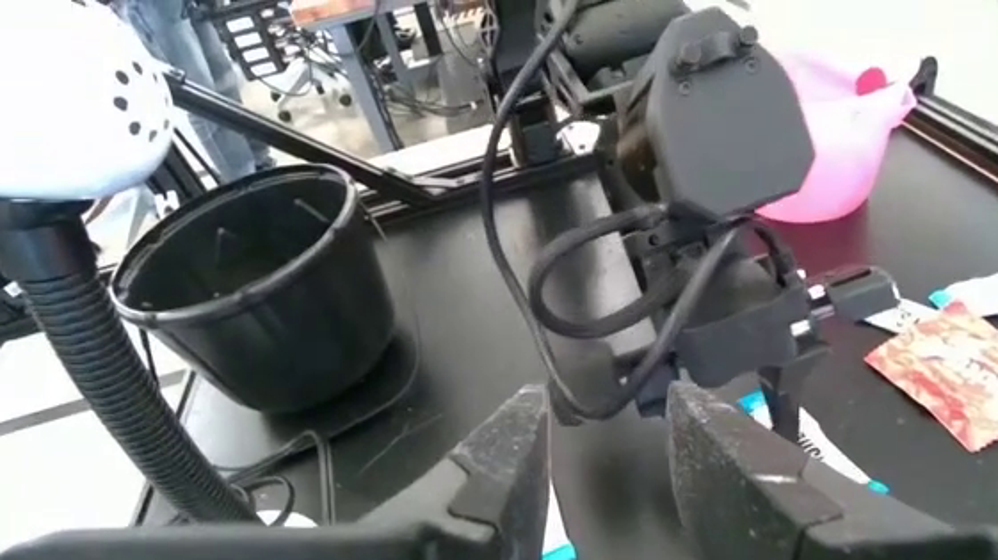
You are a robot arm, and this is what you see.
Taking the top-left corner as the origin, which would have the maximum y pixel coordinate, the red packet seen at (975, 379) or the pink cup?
the red packet
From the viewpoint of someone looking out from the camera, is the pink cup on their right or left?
right
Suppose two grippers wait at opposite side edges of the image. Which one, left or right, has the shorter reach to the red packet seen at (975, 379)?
right
